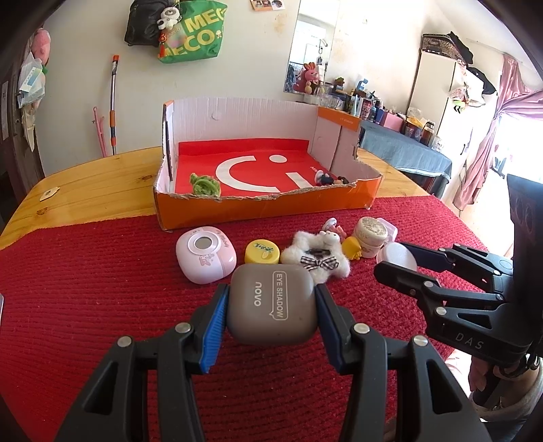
Between pixel (255, 244) and pixel (227, 324), the one lying at greater depth is pixel (255, 244).
The photo places pixel (133, 312) at a depth of 13 cm.
Subtracting the depth of pixel (315, 401) from that of pixel (194, 218) gives 9 cm.
Comparing pixel (358, 316) with pixel (379, 232), the object at greater depth is pixel (379, 232).
